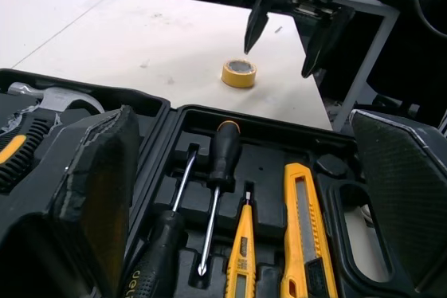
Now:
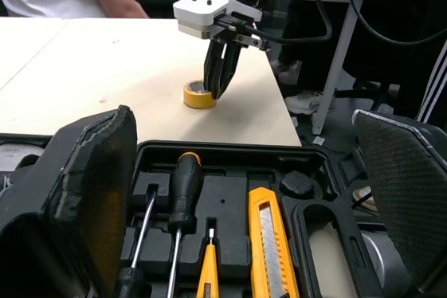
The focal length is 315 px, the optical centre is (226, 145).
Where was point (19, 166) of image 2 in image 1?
[68, 108]
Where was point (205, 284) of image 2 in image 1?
[242, 237]
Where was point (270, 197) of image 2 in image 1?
[306, 172]
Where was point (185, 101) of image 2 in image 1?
[223, 78]
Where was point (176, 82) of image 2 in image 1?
[214, 60]
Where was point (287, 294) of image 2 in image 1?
[320, 258]
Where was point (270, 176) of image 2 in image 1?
[304, 156]
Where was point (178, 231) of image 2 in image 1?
[217, 188]
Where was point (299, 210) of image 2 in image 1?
[335, 187]
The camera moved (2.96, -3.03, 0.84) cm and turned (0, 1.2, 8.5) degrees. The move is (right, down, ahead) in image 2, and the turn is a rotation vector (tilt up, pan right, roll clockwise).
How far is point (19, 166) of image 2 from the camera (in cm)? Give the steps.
Match in image 1: (68, 108)
Lens distortion: small
Corrected for the turn = (68, 108) rotated by (0, -1.2, -8.5) degrees = (56, 132)
Parallax in x = 56 - 19 = 37 px
Pixels from centre = 56 - 226 = -170 px
Depth = (focal length × move right - pixels from centre × move ahead) / parallax = (315 × 2.96 - (-170) × 0.84) / 37 = (932.4 - (-142.8)) / 37 = 1075.2 / 37 = 29.1 cm
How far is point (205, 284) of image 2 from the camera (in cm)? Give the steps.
Match in image 1: (242, 237)
Lens distortion: small
Corrected for the turn = (242, 237) rotated by (0, -1.2, -8.5) degrees = (249, 234)
Parallax in y = 234 - 284 = -50 px
Pixels from centre = 234 - 145 = 89 px
Depth = (focal length × move down - pixels from centre × move ahead) / parallax = (315 × (-3.03) - 89 × 0.84) / (-50) = (-954.45 - 74.76) / (-50) = -1029.21 / (-50) = 20.6 cm
